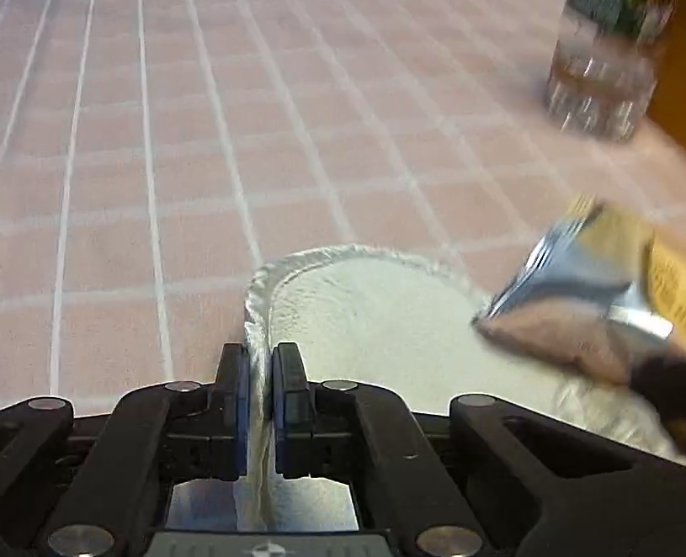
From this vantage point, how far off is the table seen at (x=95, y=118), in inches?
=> Approximately 12.2 in.
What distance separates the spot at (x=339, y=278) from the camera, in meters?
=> Close to 0.205 m.
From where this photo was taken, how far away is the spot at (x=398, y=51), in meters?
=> 0.391 m from the camera.
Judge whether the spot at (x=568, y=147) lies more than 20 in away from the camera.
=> No.
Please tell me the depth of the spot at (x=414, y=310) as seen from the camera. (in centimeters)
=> Maybe 20.7 cm.
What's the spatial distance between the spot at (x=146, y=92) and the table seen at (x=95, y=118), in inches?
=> roughly 1.4 in
